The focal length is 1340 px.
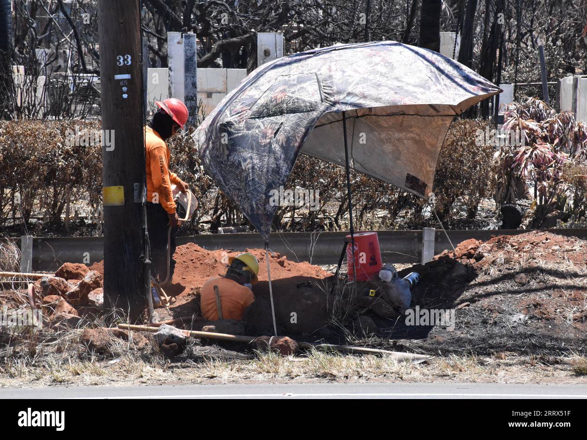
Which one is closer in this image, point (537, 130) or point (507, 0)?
point (537, 130)

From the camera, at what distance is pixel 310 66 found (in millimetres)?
14430

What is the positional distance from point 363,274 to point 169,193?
258cm

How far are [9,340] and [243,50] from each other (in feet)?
114

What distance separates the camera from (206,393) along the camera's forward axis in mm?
10461

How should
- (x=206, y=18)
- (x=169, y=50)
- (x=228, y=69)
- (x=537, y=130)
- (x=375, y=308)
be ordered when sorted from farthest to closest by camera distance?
(x=206, y=18) > (x=228, y=69) > (x=169, y=50) > (x=537, y=130) > (x=375, y=308)

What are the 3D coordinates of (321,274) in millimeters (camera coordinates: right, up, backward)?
(362, -715, -17562)

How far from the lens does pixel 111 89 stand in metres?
13.4

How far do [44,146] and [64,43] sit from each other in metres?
38.6

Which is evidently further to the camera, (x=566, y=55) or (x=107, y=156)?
(x=566, y=55)

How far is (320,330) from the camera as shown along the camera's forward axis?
13.8 meters

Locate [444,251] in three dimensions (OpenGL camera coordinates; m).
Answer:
(2.09, -0.43, -18.56)

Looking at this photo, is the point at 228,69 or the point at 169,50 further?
the point at 228,69

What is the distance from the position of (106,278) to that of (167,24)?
31504 millimetres

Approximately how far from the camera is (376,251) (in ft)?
51.9

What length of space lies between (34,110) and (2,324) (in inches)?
536

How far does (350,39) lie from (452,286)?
28.1 metres

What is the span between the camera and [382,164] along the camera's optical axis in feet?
57.8

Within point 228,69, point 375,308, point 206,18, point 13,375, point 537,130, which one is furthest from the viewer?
point 206,18

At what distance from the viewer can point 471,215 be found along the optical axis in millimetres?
22655

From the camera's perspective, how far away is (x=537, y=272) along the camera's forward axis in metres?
15.2

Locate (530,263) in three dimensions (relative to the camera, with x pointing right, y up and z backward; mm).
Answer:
(2759, -512, -15600)

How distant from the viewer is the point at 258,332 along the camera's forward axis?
45.0 ft
